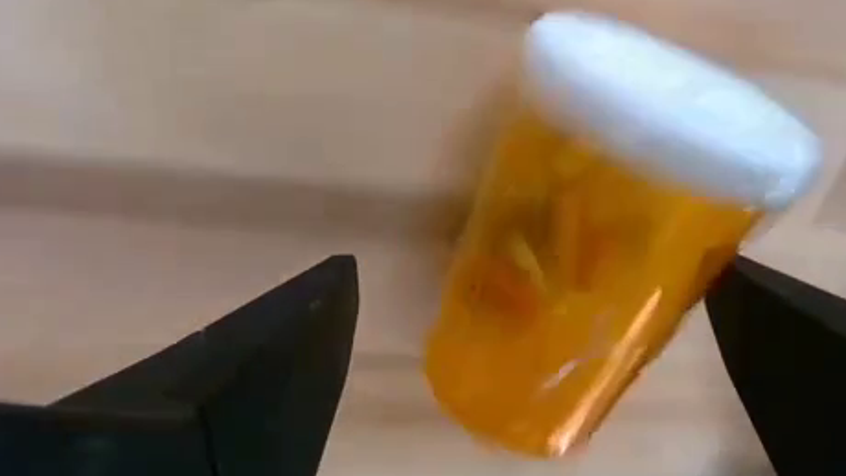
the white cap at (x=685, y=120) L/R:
right
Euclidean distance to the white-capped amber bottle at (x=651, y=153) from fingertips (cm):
3.1
